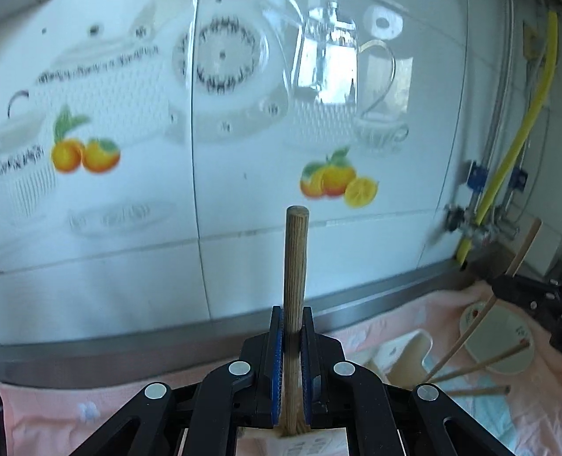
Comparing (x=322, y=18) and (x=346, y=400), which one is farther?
(x=322, y=18)

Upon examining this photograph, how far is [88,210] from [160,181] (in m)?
0.07

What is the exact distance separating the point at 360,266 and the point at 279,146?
20.1 cm

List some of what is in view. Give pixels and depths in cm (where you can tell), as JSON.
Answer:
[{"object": "pale container", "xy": [403, 360], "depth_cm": 26.8}, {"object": "small plate", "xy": [499, 336], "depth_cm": 37.5}, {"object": "chopstick", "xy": [525, 244]}, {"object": "pink towel", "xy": [68, 415]}, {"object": "white holder", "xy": [305, 449], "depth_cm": 18.9}]

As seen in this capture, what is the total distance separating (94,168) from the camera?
0.18m

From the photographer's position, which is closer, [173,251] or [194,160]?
[194,160]

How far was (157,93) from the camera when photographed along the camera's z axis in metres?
0.17

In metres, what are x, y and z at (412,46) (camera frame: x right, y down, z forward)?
(0.141, -0.203, 0.223)

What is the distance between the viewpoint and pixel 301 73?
20.7 centimetres

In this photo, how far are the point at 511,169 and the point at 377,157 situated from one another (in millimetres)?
323

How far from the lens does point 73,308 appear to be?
22.1 centimetres

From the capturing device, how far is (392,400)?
0.06 metres

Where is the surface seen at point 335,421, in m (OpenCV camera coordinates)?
(0.015, 0.053, 0.060)

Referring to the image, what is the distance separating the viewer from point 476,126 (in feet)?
1.02

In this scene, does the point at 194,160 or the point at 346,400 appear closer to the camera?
the point at 346,400

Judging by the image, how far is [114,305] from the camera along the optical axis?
0.24m

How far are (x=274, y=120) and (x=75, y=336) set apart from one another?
1.062ft

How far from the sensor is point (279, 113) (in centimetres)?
21.9
